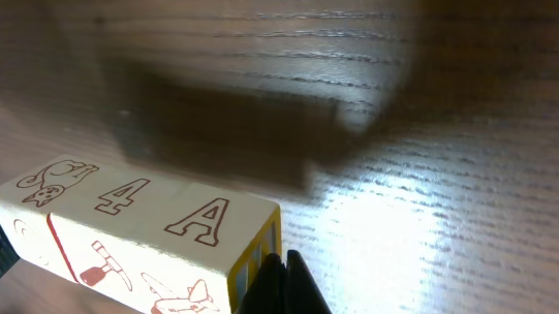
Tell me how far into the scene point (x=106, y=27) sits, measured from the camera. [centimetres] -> 11.9
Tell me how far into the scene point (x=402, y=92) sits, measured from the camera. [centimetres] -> 8.9
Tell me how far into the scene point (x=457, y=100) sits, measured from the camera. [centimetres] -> 8.5
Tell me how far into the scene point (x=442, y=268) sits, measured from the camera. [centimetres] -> 10.8
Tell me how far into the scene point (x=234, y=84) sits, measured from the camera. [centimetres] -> 10.8
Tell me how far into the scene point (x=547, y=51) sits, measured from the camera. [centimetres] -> 7.3
